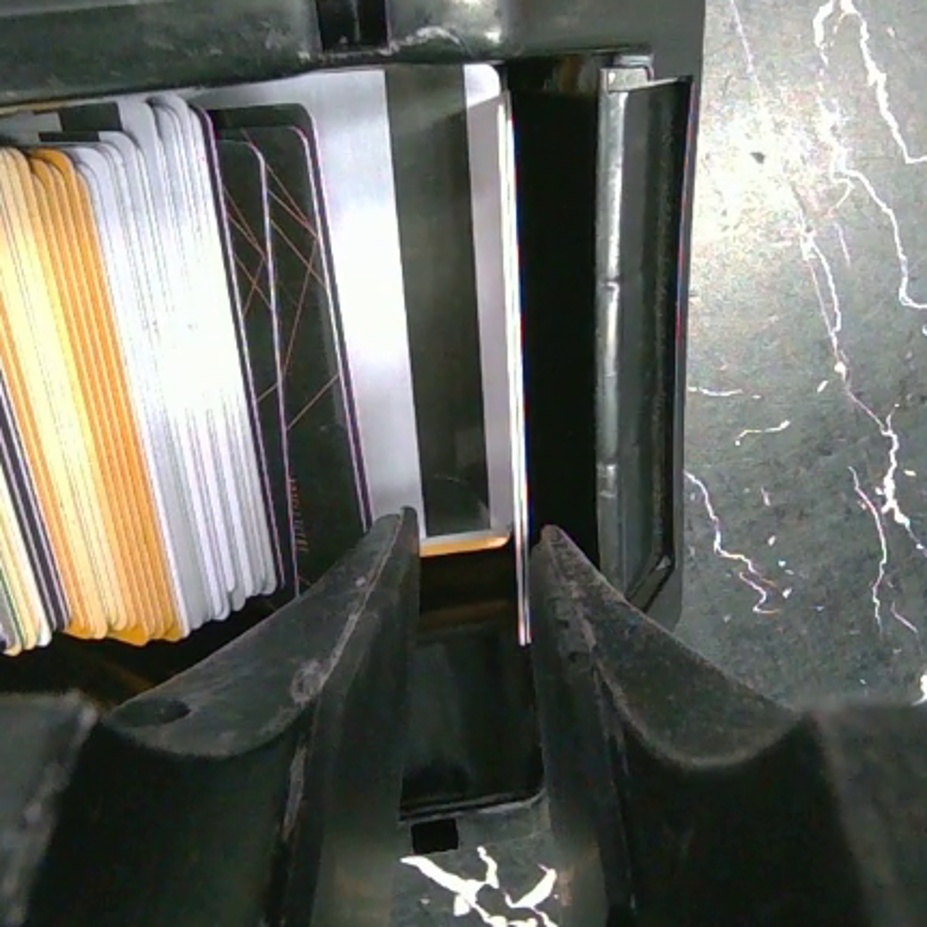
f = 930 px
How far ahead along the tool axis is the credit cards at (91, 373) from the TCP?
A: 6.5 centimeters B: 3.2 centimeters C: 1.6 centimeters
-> C
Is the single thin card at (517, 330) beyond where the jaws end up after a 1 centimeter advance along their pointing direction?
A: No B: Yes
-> B
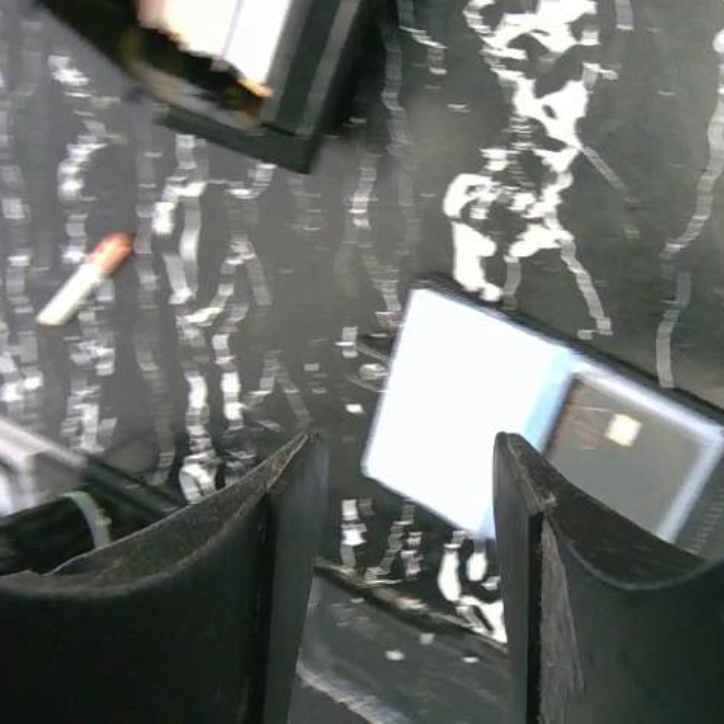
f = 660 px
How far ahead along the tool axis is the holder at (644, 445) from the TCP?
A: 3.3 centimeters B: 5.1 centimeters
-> B
